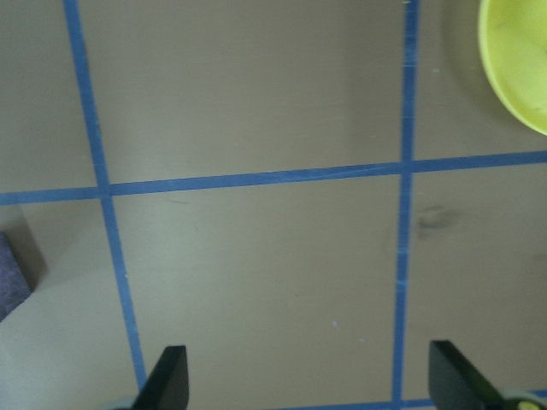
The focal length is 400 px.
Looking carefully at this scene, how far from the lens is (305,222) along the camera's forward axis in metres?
0.333

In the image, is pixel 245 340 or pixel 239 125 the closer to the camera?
pixel 239 125

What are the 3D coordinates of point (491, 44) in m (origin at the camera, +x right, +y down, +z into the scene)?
(0.155, -0.116, 0.285)

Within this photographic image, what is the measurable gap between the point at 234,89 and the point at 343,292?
19.7 centimetres

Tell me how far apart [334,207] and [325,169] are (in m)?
0.034

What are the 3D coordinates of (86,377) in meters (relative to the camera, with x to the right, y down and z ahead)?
(-0.184, 0.167, 0.380)

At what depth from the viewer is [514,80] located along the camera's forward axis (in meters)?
0.293

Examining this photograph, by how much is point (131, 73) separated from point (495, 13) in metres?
0.267

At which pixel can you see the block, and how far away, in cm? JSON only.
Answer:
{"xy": [11, 283], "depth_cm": 32.9}

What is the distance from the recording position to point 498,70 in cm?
29.0

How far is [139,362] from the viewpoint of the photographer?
14.78 inches

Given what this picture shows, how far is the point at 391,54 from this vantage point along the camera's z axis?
292mm

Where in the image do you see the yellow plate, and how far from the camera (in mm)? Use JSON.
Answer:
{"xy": [518, 63], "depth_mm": 290}

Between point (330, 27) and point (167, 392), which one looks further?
point (330, 27)

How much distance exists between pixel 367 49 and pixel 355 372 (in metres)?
0.290

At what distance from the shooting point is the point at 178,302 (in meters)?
0.356

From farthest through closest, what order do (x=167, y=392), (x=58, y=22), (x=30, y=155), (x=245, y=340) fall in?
(x=245, y=340), (x=30, y=155), (x=58, y=22), (x=167, y=392)

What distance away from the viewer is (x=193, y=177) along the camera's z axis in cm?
32.0

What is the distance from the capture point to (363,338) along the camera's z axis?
36.9cm
